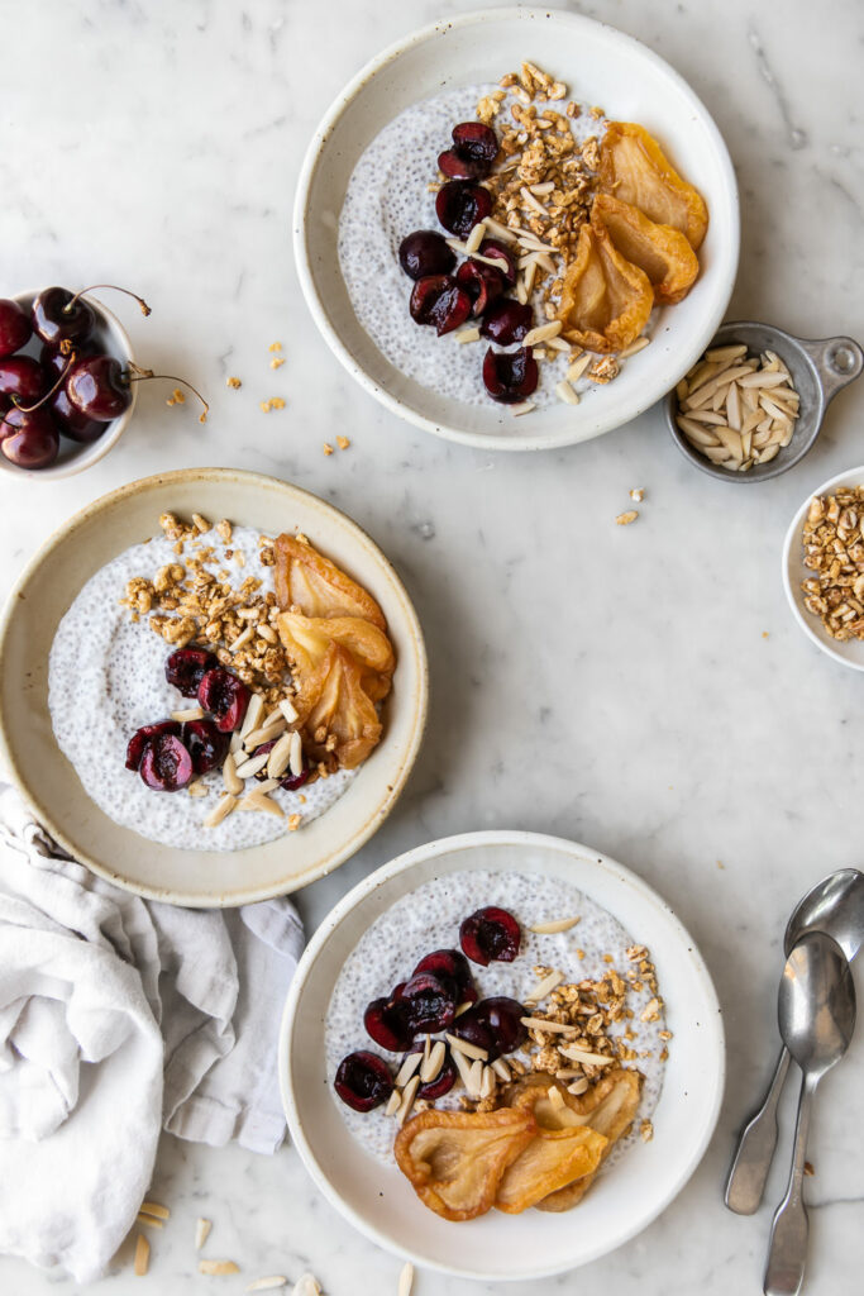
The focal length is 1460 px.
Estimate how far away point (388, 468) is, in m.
0.674
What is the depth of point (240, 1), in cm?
67.0
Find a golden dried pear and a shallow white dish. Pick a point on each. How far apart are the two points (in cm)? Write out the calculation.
Golden dried pear: at (462, 1156), depth: about 62.5 cm
Shallow white dish: at (590, 84), depth: about 64.3 cm
Offset in the image plane: about 47.1 cm
Depth offset = 64.3 - 62.5 = 1.8 cm
Total distance = sqrt(offset in the image plane^2 + depth offset^2) = sqrt(47.1^2 + 1.8^2) = 47.1 cm
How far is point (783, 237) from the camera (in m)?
0.671
